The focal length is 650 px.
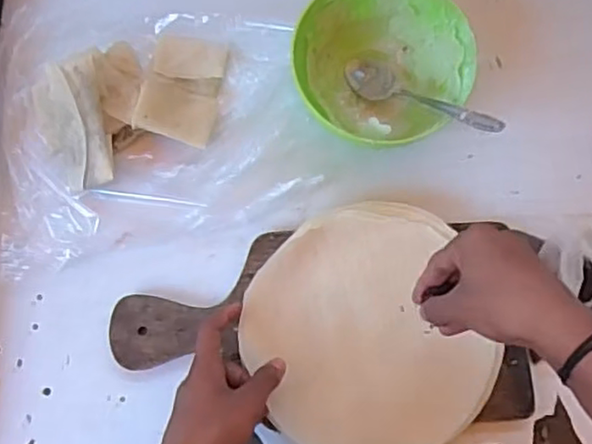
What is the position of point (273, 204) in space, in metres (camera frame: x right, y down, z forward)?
(-0.020, -0.016, 0.583)

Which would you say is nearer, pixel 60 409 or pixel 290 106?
pixel 60 409

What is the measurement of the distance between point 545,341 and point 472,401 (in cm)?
17.2

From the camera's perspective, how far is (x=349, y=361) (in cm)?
55.5

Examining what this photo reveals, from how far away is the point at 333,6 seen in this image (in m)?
0.566

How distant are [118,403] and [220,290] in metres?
0.129

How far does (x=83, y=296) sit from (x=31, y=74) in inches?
8.37

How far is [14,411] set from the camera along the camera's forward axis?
1.786 feet

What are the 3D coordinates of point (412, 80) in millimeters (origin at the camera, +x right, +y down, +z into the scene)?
(106, -130, 600)

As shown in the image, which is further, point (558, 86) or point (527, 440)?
point (558, 86)

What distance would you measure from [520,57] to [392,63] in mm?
124

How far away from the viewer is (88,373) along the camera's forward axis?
55.1 centimetres

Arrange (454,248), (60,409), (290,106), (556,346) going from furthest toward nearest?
(290,106), (60,409), (454,248), (556,346)

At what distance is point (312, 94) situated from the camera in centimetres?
55.5

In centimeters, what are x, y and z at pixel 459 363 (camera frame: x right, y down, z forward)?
(13.3, 11.5, 54.0)

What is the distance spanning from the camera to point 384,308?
1.823 ft

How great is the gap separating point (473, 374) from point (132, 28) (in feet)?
1.447

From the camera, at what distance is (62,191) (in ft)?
1.887

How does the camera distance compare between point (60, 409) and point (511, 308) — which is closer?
point (511, 308)

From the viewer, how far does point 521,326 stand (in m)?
0.388

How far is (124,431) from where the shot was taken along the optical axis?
1.776 feet

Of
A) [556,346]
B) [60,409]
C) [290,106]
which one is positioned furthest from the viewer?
[290,106]

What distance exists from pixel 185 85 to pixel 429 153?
23.3 cm
